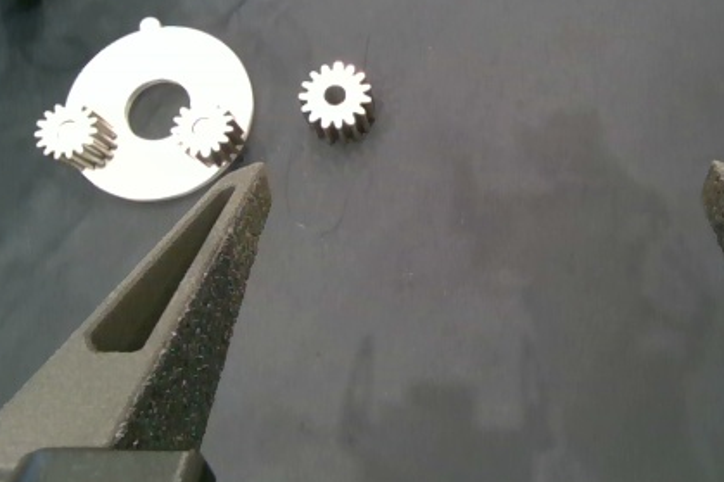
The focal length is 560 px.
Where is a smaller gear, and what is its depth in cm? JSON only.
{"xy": [206, 133], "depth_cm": 37.7}
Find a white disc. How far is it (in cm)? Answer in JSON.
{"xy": [175, 56], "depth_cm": 42.0}
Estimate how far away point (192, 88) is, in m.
0.413
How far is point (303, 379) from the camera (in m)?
0.366
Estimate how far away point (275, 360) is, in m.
0.370
